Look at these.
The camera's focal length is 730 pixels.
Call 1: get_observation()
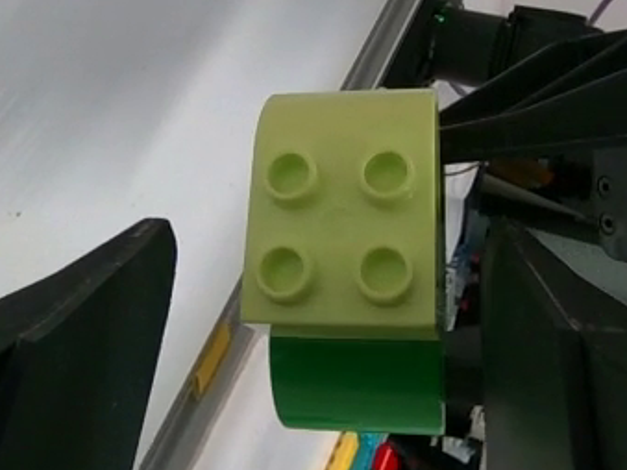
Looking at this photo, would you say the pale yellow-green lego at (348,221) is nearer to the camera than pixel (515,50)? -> yes
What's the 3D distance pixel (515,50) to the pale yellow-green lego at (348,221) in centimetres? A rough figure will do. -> Just about 48 cm.
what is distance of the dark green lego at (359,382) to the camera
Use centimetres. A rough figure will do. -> Estimated at 13 cm.
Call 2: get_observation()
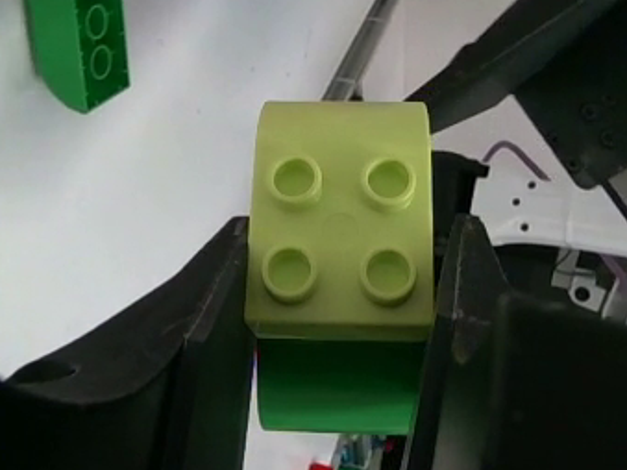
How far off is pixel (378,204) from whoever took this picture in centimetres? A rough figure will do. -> It's roughly 12 cm from the lens.
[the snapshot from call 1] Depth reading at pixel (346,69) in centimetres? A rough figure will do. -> It's about 47 cm away.
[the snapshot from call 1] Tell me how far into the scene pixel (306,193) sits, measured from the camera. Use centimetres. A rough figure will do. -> Roughly 12 cm from the viewpoint.
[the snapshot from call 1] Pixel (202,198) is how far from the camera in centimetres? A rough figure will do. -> Roughly 34 cm from the viewpoint.
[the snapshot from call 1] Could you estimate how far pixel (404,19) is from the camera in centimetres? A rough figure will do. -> About 52 cm.
